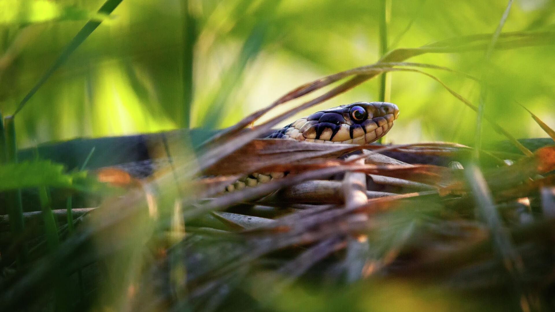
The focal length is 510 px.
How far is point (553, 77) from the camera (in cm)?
11.0
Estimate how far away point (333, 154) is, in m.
0.171
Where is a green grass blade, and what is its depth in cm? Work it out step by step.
Pixel: (16, 192)
Edge pixels: (8, 116), (20, 263)
Size in pixels = √((20 - 8)² + (263 - 116)²) = 147 px
True size ≈ 4.3 cm
Depth = focal length · true size / size in pixels = 510 · 4.3 / 147 = 14.9 cm
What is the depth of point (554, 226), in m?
0.110
